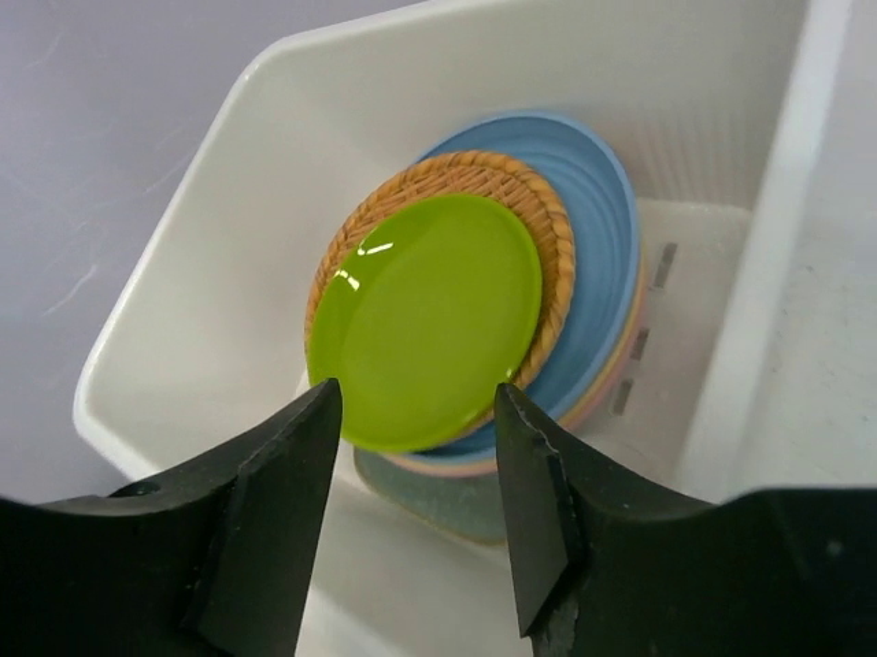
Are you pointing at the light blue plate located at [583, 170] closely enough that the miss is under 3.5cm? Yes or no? No
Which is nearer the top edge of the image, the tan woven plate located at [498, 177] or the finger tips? The tan woven plate located at [498, 177]
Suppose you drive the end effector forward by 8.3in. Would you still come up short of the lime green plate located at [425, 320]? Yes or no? No
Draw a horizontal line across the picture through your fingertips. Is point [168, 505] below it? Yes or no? Yes
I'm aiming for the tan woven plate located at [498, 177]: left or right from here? right
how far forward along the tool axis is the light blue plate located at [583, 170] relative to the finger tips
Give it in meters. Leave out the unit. 0.149
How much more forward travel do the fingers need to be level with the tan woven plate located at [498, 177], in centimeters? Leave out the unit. 17.4
